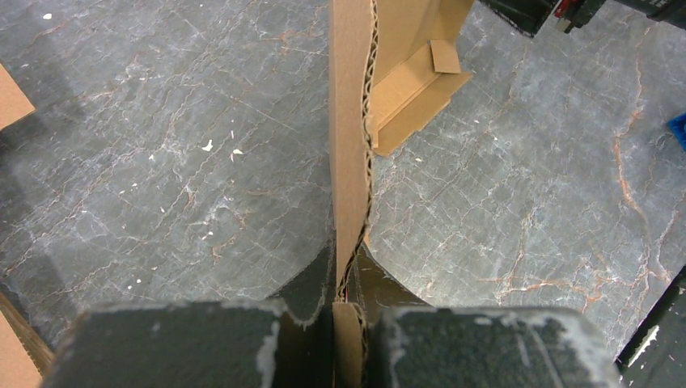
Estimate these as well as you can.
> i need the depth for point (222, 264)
0.27 m
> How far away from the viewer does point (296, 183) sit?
0.29 m
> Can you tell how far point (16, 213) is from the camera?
0.26 m
